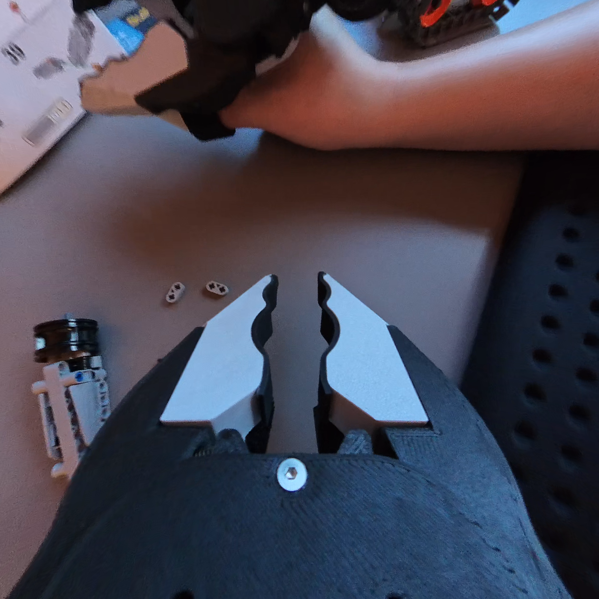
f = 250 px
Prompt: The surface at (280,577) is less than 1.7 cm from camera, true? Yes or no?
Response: no

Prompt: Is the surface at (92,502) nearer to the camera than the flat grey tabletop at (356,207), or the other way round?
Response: the surface at (92,502)

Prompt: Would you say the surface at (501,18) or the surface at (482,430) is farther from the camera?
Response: the surface at (501,18)

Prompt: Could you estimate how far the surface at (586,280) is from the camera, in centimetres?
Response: 15.3 cm

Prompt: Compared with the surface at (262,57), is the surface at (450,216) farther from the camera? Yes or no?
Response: yes

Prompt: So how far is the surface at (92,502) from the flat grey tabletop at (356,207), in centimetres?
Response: 20.2 cm

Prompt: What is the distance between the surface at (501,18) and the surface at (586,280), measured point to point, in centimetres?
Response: 27.1 cm

